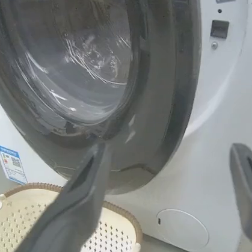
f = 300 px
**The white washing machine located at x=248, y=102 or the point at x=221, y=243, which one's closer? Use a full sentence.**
For the point at x=221, y=243 versus the white washing machine located at x=248, y=102, closer to the camera is the white washing machine located at x=248, y=102.

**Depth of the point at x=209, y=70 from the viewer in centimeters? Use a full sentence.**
The point at x=209, y=70 lies at roughly 41.4 centimeters from the camera.

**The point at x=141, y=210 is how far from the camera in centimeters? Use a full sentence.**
The picture puts the point at x=141, y=210 at a depth of 61.1 centimeters.

